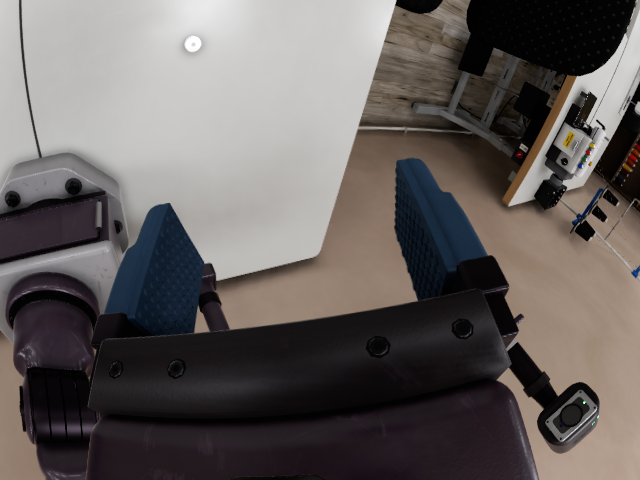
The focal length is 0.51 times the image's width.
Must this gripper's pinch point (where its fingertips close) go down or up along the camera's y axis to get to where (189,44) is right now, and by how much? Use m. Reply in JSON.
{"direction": "up", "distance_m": 0.242}

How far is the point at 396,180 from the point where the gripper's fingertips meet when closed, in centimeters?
4.5

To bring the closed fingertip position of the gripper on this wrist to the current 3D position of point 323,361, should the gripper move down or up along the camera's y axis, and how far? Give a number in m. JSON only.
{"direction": "down", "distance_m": 0.033}

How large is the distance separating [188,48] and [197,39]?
16 millimetres

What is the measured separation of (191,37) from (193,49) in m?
0.017

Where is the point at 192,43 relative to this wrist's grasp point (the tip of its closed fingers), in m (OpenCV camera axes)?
(-0.152, -0.244, 0.220)

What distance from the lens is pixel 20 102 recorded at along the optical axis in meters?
0.271

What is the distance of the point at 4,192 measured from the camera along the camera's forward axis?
0.293 meters

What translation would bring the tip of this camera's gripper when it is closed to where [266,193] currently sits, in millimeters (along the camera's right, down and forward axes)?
(-88, -78, 481)

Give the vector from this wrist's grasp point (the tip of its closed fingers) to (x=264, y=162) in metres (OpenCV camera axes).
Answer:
(-0.084, -0.126, 0.429)

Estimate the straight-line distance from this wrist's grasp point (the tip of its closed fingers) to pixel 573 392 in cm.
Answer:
31.1

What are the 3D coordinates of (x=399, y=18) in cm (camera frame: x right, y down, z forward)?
(37.7, -105.1, 128.4)

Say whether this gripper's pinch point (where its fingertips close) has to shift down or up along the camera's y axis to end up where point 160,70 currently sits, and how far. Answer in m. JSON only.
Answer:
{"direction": "up", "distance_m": 0.216}

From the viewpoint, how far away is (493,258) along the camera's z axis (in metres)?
0.077

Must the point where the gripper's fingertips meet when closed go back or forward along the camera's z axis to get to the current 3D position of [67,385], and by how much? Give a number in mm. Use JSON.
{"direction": "forward", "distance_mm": 99}

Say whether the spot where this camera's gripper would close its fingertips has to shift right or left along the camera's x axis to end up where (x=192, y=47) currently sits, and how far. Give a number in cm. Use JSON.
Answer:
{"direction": "left", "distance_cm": 15.2}

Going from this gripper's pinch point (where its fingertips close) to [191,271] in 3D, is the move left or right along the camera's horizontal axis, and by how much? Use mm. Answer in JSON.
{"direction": "left", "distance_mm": 41}

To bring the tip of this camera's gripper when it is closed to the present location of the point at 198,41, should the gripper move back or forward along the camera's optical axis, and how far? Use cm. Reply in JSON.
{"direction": "forward", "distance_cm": 22.1}

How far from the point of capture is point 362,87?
54.3 centimetres

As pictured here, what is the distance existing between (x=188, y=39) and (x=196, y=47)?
0.016 m
